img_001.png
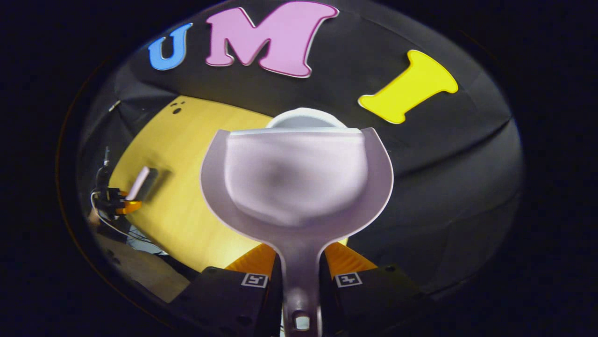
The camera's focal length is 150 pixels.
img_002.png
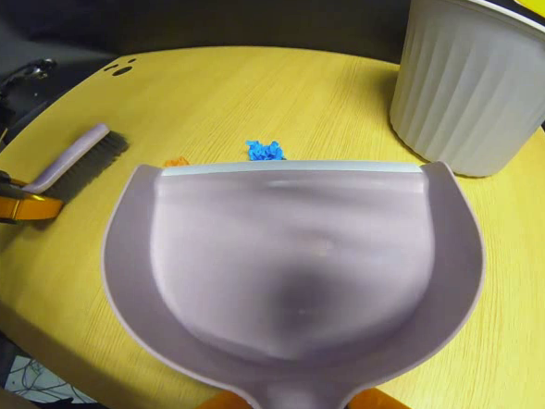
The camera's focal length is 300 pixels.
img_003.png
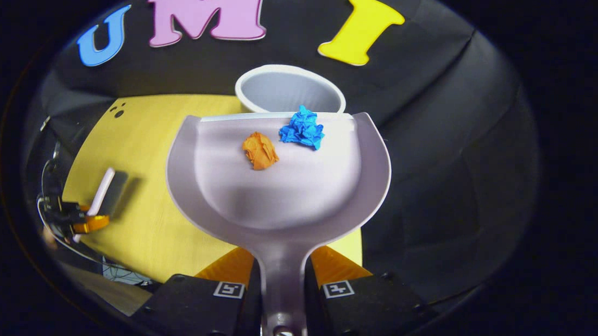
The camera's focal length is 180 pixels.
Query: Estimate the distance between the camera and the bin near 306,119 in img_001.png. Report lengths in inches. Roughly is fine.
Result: Roughly 14 inches from the viewpoint.
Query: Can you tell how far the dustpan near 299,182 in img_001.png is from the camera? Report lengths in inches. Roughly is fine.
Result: Roughly 7 inches from the viewpoint.
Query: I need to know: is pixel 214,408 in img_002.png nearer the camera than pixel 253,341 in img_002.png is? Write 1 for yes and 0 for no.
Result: 1
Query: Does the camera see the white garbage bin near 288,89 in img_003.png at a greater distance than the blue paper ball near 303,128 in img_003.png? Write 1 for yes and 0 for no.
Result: 1
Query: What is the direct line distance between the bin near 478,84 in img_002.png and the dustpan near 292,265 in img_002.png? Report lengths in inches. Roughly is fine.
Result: About 9 inches.
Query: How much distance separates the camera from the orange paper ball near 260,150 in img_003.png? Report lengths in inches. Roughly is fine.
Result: I'd estimate 7 inches.
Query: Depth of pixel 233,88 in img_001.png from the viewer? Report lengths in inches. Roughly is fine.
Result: Estimated at 17 inches.
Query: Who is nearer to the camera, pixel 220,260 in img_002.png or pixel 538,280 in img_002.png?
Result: The nearer one is pixel 220,260 in img_002.png.
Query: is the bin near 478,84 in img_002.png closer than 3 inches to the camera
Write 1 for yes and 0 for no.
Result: 0
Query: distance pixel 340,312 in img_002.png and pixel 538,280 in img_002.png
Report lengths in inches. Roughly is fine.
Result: I get 10 inches.
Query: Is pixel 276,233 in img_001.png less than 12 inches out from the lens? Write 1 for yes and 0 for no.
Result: 1
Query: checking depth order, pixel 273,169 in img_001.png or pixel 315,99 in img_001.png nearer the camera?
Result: Looks like pixel 273,169 in img_001.png.
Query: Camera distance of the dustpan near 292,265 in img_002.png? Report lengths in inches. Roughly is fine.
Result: 7 inches from the camera.
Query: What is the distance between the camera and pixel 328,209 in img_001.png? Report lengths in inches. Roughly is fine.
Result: Its depth is about 6 inches.
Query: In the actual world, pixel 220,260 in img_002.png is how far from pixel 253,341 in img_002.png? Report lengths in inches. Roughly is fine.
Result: My estimate is 2 inches.
